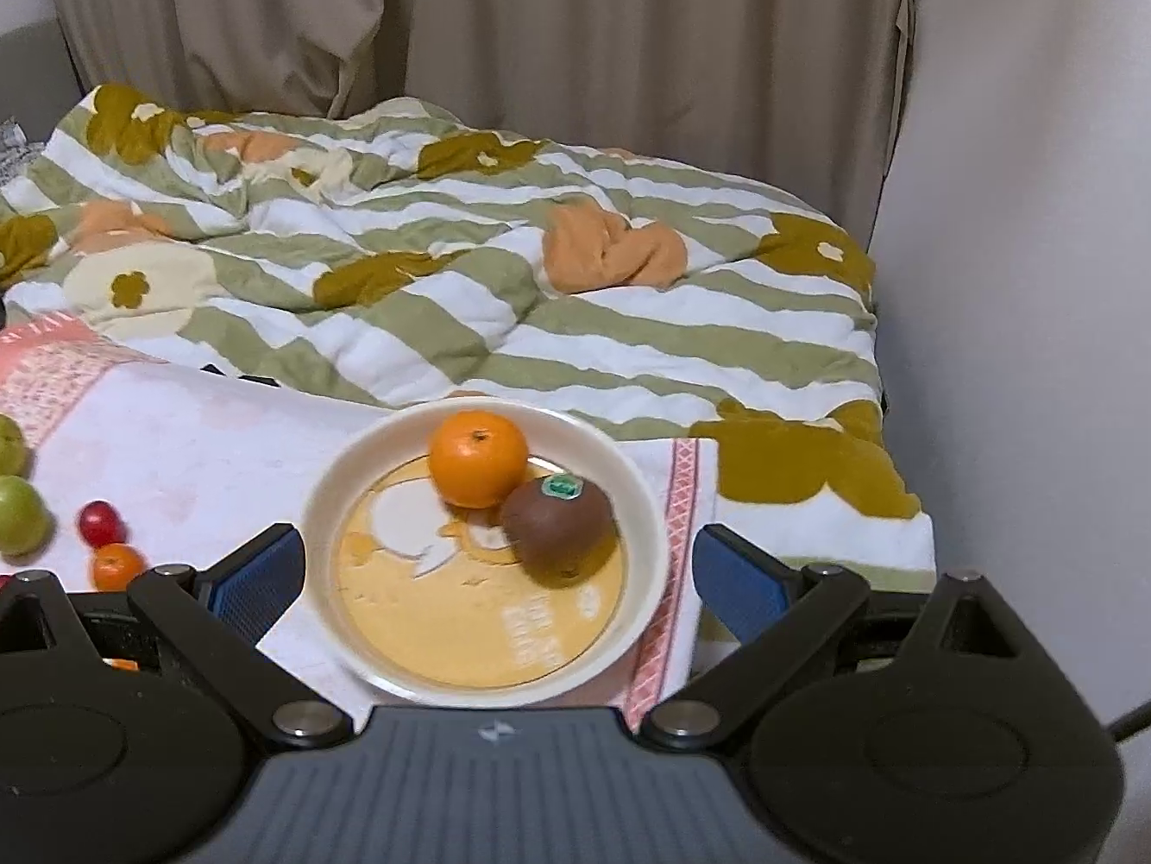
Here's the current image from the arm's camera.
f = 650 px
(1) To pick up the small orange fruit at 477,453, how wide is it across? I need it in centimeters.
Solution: 5.5 centimeters
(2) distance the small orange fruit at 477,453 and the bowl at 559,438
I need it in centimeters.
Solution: 6.4 centimeters
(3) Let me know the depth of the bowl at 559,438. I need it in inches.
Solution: 15.5 inches
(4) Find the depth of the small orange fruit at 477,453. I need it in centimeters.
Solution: 35.1 centimeters
